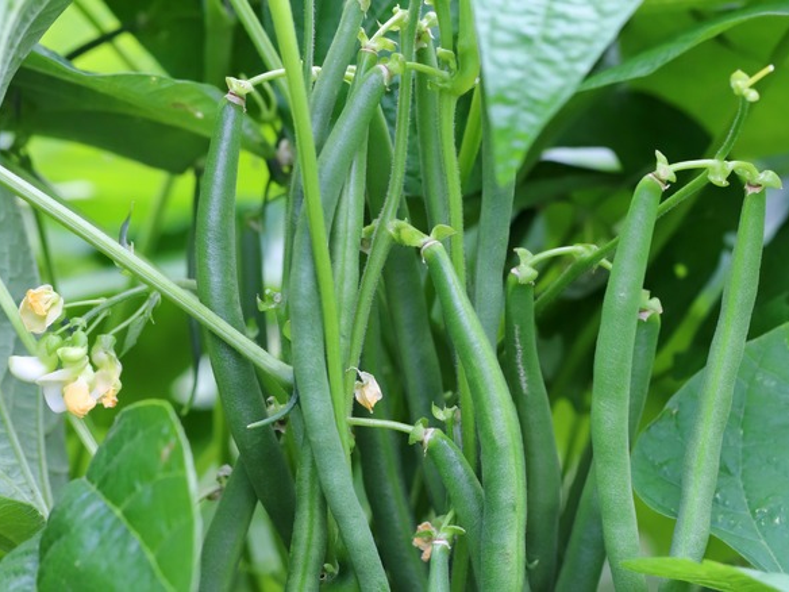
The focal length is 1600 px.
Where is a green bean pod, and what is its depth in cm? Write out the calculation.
Location: (228, 310)
Edges: (224, 99), (281, 537)
Apparent span = √((281 - 224)² + (537 - 99)²) = 442 px
Physical span ≈ 12.2 cm
Distance from the camera = focal length · physical span / apparent span = 1600 · 12.2 / 442 = 44.2 cm
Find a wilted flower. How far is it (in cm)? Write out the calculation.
Location: (106, 371)
Edges: (104, 335), (107, 406)
Apparent span = √((107 - 104)² + (406 - 335)²) = 71 px
Physical span ≈ 1.9 cm
Distance from the camera = focal length · physical span / apparent span = 1600 · 1.9 / 71 = 42.8 cm
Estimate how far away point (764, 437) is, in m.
0.488
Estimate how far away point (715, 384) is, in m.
0.448
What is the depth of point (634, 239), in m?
0.433
